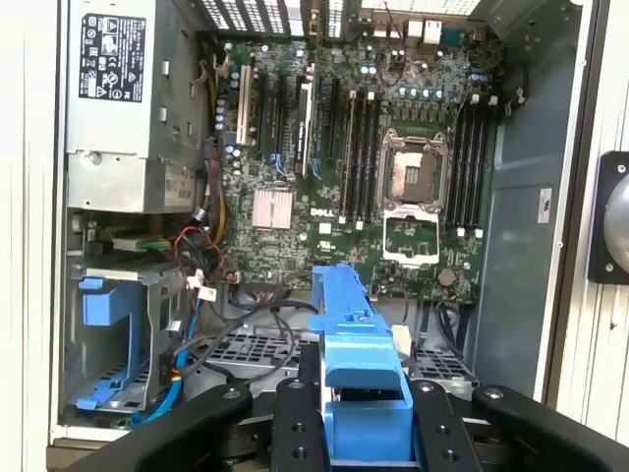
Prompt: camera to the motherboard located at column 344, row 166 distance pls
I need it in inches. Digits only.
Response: 17.8

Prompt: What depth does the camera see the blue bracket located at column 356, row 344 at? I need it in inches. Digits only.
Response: 4.4

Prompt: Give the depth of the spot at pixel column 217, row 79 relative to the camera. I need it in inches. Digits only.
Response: 17.4

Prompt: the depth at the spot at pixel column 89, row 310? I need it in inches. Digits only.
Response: 12.8

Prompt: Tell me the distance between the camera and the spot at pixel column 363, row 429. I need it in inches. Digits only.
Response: 3.8

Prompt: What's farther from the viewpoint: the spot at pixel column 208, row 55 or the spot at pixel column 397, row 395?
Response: spot at pixel column 208, row 55

